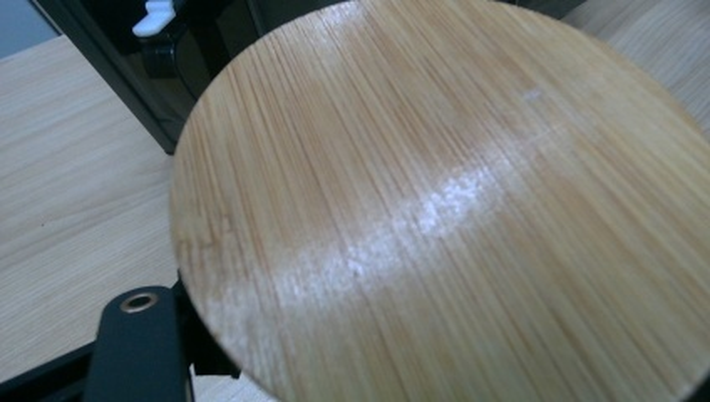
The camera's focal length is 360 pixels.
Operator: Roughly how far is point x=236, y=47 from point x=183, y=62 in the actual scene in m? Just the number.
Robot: 0.025
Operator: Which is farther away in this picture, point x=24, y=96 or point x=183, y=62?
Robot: point x=24, y=96
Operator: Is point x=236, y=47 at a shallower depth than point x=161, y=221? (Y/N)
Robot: Y
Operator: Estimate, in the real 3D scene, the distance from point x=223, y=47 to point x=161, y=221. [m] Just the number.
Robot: 0.111
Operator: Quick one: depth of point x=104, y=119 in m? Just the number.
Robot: 0.273
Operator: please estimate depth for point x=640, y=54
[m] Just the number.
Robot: 0.259
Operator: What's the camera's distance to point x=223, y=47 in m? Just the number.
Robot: 0.169
